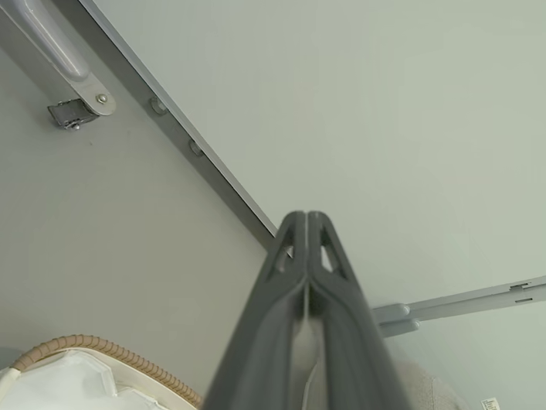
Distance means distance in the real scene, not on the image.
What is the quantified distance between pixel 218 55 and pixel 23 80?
28.2 centimetres

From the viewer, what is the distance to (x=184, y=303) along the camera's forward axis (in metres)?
0.653

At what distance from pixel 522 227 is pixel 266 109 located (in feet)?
1.698

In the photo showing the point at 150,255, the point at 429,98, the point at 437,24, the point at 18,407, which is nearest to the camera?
the point at 18,407

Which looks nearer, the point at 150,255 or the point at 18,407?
the point at 18,407

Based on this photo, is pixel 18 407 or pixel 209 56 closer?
pixel 18 407

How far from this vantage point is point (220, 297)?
72.8 centimetres

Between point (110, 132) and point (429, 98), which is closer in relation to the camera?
point (429, 98)

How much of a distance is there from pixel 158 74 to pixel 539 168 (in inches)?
25.63

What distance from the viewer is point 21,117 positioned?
527 millimetres

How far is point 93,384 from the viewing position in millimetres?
388

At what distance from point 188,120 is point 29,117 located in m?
0.243

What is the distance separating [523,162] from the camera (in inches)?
22.94

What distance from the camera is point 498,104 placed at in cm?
53.4

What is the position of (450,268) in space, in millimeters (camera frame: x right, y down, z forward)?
(379, 132, 772)

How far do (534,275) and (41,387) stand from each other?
0.852 meters

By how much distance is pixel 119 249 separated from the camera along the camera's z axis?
0.587 m

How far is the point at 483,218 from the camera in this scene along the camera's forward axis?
674 mm

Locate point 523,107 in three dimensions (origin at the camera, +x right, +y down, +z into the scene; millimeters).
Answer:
(373, -146, 525)

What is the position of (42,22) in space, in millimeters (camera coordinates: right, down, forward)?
(-292, -234, 484)

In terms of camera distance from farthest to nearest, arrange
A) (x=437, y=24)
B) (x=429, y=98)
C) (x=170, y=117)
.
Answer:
(x=170, y=117)
(x=429, y=98)
(x=437, y=24)

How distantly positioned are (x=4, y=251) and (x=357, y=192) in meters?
0.545

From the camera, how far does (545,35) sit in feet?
1.492
